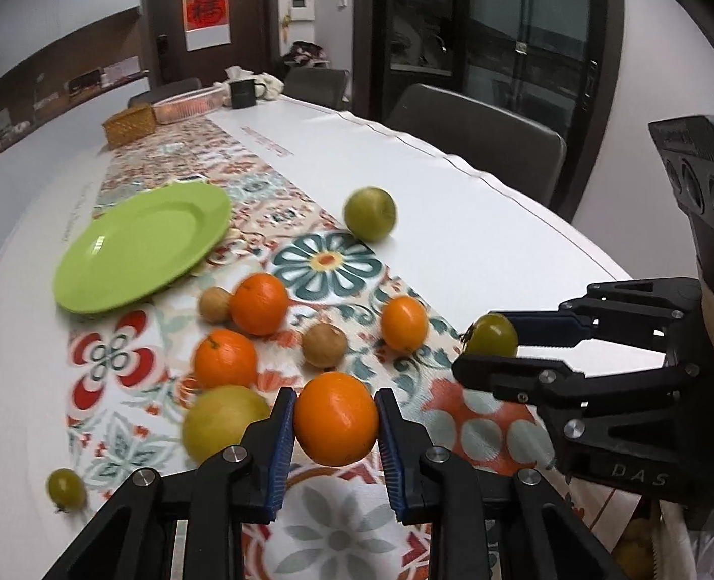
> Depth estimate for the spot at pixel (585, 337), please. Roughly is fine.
119 millimetres
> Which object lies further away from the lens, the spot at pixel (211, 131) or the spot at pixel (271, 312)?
the spot at pixel (211, 131)
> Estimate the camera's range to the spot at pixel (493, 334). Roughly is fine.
136 millimetres
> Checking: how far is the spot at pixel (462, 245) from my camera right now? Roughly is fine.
297 millimetres
